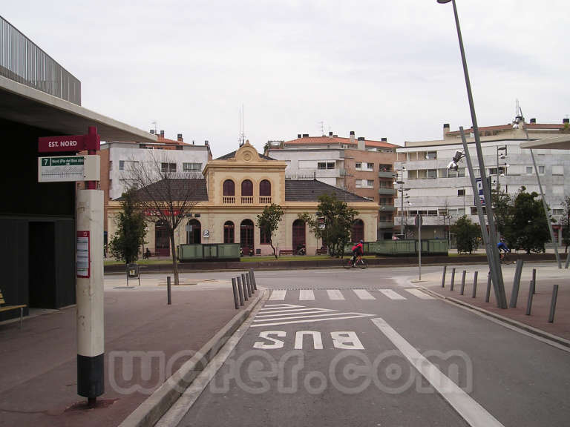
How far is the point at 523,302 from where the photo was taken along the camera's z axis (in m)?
16.3

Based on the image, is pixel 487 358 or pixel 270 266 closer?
pixel 487 358

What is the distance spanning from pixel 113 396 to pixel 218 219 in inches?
2025

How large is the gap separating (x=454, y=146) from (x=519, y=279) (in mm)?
67326

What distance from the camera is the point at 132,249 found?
36.8m

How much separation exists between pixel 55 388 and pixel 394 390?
4.22 m

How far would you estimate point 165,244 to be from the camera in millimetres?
57656

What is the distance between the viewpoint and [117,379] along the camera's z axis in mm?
7398

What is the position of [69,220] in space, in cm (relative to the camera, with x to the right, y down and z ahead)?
(-606, 20, 1595)

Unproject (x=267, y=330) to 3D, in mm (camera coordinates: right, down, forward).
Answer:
(-377, 2526, 12273)

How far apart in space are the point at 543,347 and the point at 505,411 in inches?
173

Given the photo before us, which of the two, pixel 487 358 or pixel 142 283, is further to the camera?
pixel 142 283

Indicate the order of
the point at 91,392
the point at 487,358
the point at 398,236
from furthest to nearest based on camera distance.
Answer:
the point at 398,236
the point at 487,358
the point at 91,392

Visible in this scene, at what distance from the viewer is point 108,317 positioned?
1367cm

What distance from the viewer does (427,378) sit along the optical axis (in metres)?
7.74

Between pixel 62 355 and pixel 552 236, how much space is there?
32.4 m

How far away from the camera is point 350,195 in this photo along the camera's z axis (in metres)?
62.1

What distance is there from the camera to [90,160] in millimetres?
6219

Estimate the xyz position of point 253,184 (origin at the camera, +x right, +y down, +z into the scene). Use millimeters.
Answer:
(-3275, -3044, 58969)

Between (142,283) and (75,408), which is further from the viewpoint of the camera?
(142,283)

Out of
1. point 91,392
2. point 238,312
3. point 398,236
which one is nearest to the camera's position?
point 91,392

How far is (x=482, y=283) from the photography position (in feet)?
78.2

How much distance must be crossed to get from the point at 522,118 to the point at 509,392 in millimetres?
26273
